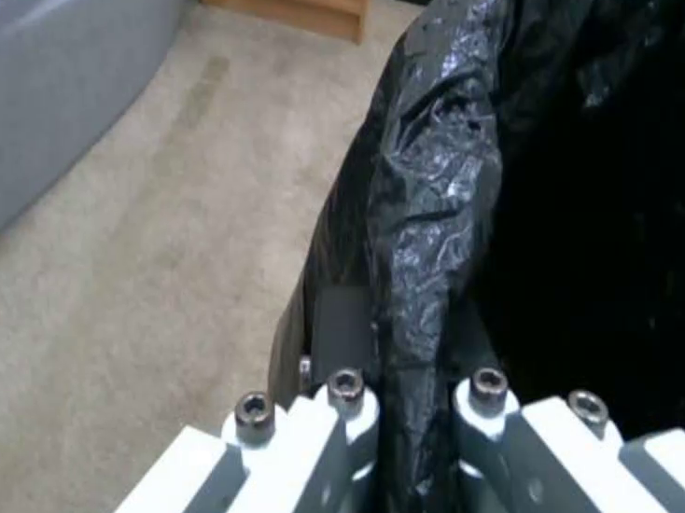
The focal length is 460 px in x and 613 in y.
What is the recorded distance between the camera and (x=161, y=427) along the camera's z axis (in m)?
0.469

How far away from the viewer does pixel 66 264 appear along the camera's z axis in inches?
22.57

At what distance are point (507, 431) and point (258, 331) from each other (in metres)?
0.505

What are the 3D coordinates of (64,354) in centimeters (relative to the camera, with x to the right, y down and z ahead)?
(-30.3, 8.1, 49.7)

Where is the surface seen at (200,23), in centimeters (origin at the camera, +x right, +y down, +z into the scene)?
(-32.0, -39.5, 104.8)

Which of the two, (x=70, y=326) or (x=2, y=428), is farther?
(x=70, y=326)

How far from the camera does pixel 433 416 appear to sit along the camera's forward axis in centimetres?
8.4

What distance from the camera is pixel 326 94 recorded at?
957mm

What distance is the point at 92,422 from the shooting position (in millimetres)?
457

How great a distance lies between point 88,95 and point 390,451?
0.747 meters

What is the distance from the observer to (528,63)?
0.501 feet

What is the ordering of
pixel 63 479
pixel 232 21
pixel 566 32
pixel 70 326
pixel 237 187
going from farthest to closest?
pixel 232 21 > pixel 237 187 > pixel 70 326 > pixel 63 479 > pixel 566 32

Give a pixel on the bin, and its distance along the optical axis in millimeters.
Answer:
[608,204], 197 millimeters

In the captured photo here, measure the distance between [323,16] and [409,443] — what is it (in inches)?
44.76

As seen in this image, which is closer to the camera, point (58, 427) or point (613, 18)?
point (613, 18)

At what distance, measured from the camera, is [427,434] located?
0.083m

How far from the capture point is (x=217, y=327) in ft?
1.824

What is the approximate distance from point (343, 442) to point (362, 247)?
47mm
